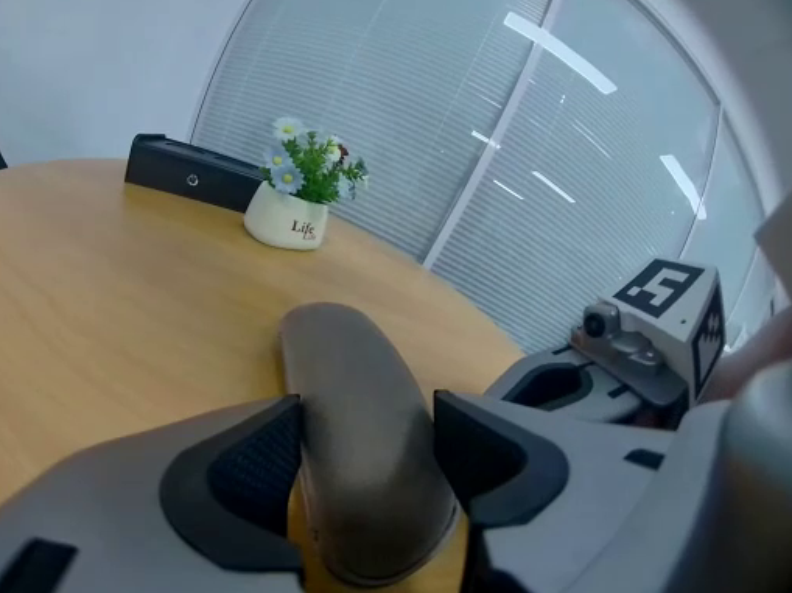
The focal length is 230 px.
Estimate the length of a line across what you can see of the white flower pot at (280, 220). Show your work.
Real size ~ 12.0 cm
Edges: (249, 206), (323, 235)
Size in the image = sqrt((323 - 249)**2 + (235 - 206)**2) = 79 px
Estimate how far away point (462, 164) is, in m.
0.698
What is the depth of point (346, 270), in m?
0.377
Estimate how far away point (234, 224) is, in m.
0.330
